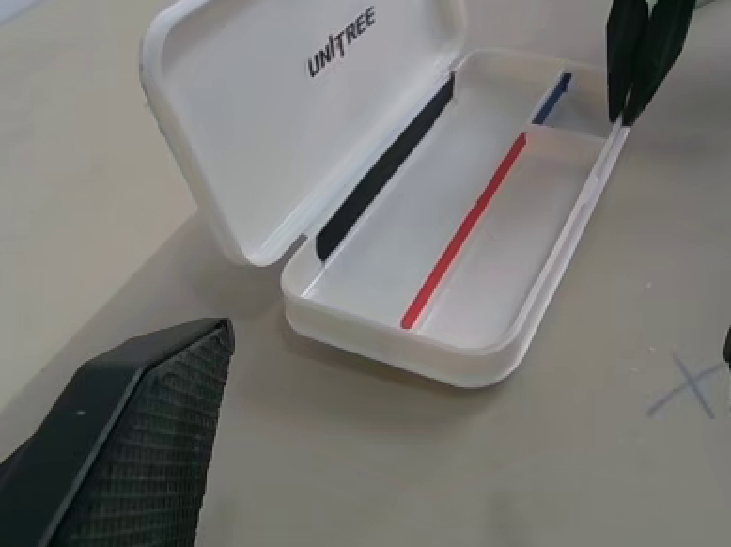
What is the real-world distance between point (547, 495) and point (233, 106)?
0.492 ft

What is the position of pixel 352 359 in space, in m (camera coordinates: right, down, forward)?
(-0.004, 0.030, 0.252)

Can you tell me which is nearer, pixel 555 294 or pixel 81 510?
pixel 81 510

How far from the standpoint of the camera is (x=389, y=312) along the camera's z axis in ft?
0.860

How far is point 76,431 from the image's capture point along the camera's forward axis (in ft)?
0.226

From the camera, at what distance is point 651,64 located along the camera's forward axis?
29.1cm

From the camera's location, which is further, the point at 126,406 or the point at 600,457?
the point at 600,457

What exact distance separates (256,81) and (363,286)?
8.1cm

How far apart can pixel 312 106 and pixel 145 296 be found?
0.349ft

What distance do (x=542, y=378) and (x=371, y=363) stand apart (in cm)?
5.8

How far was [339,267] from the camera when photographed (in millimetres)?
286

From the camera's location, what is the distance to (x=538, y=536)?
7.48 inches

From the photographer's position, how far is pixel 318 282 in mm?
280

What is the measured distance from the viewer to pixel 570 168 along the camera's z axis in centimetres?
31.0

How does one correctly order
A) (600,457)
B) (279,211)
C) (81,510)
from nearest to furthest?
(81,510) < (600,457) < (279,211)

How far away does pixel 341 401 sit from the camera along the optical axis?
0.239m

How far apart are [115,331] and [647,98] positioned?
234 millimetres

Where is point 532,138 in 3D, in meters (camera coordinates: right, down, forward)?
(0.074, -0.060, 0.325)

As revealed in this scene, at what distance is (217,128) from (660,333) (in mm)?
153

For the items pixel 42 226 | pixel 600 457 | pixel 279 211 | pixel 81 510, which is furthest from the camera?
pixel 42 226

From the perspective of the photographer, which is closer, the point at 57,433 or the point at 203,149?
the point at 57,433

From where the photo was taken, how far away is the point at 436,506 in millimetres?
204

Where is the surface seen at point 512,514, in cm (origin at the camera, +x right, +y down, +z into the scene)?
(4.0, 6.6, 19.6)
